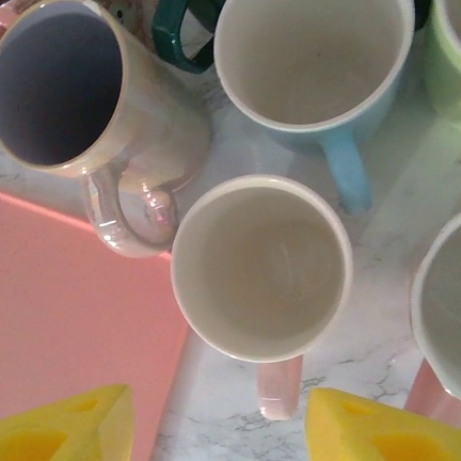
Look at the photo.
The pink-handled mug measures 0.075m across.
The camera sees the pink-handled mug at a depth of 0.278m.
